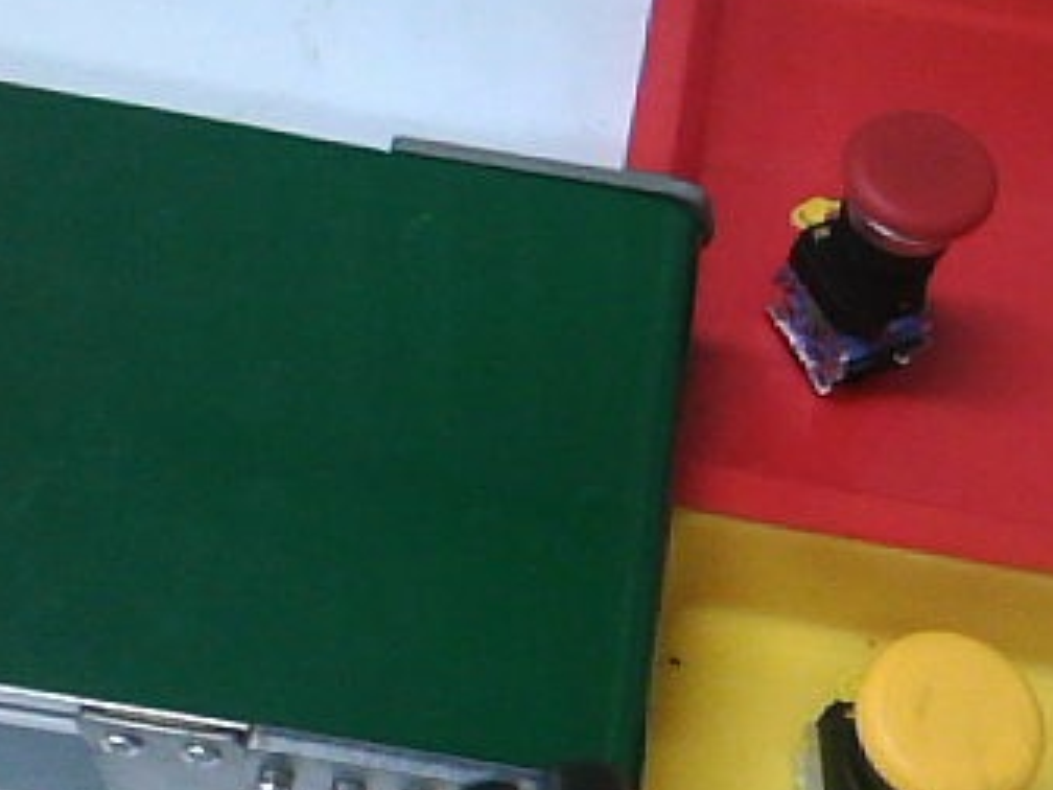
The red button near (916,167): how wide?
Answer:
Around 3.6 cm
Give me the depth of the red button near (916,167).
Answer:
Around 37.2 cm
